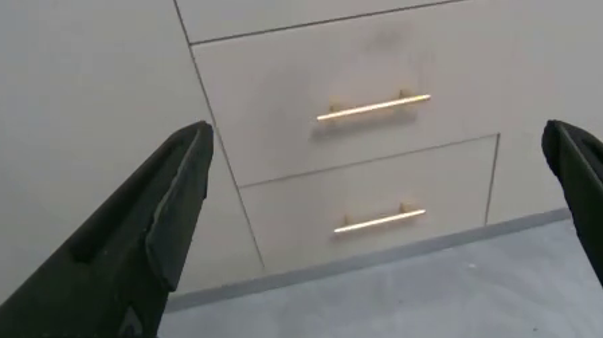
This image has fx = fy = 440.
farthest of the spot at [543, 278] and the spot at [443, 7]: The spot at [543, 278]
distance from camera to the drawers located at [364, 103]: 61.9 centimetres
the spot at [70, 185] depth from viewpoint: 63.3 centimetres
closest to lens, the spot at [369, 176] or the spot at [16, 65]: The spot at [16, 65]
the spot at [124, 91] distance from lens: 54.7 centimetres
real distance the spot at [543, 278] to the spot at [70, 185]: 79.2 centimetres
